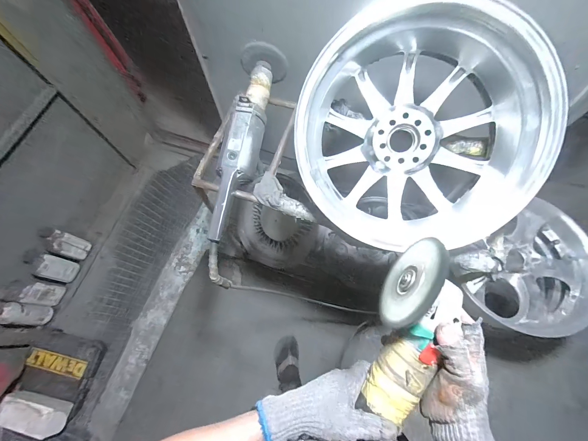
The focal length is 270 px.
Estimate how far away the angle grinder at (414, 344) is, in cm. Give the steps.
Endpoints: (437, 240), (396, 425)
Real size ≈ 25.3 cm
Size in the image = √((437 − 396)² + (425 − 240)²) = 189 px
Depth = focal length × real size / size in the image = 270 × 25.3 / 189 = 36.1 cm
